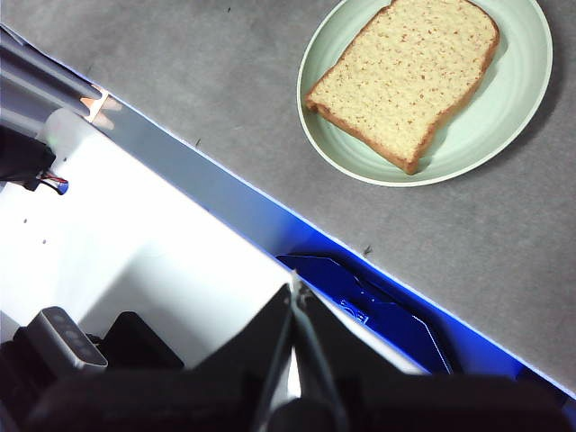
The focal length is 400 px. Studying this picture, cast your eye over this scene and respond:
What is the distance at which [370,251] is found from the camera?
0.338 meters

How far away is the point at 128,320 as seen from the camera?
0.435 metres

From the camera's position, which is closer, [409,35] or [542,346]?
[542,346]

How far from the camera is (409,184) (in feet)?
1.040

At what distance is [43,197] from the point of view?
1.709 ft

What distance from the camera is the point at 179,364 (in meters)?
0.397

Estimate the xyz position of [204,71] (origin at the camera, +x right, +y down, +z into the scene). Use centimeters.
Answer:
(-10.0, -15.9, 45.2)

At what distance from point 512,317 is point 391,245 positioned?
0.323ft

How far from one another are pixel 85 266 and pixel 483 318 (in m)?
0.417

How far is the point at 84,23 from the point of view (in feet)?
1.824

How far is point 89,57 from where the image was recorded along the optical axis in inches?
21.03

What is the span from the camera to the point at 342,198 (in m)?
0.358

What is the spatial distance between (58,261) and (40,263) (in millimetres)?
31

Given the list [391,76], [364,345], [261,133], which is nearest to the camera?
[364,345]

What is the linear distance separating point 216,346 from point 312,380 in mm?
316

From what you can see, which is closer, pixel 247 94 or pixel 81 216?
pixel 247 94

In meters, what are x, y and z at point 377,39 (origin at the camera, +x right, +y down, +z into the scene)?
(0.070, -0.150, 0.348)

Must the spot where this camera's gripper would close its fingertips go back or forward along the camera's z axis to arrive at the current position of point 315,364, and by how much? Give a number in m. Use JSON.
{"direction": "back", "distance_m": 0.044}

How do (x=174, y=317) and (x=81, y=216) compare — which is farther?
(x=81, y=216)

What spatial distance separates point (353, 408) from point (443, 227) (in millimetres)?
277

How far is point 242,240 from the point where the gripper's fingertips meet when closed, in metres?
0.269

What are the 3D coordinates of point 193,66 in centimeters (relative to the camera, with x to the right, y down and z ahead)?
(-11.6, -16.8, 46.0)

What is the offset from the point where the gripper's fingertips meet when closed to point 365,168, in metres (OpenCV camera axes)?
(0.059, -0.064, 0.203)

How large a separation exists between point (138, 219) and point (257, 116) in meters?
0.177

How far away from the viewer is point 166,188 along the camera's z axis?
445 mm

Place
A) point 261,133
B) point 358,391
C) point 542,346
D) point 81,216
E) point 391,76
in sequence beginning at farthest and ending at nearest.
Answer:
point 81,216, point 261,133, point 391,76, point 542,346, point 358,391

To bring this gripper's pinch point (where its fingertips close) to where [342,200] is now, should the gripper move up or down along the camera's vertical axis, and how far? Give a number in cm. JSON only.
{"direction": "up", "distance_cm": 3.9}
